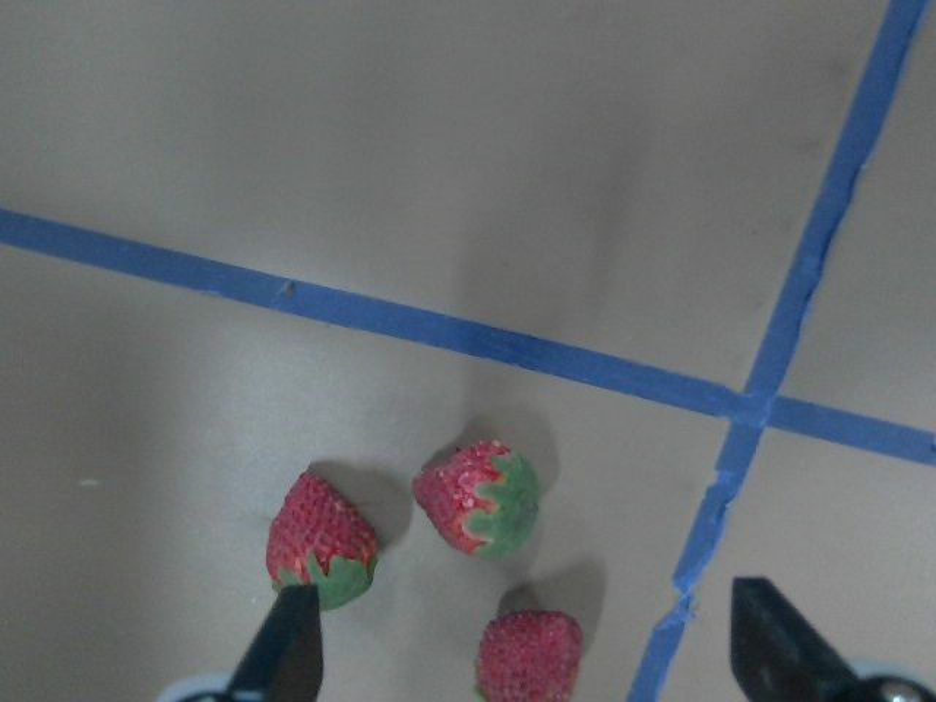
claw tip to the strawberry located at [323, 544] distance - 57mm
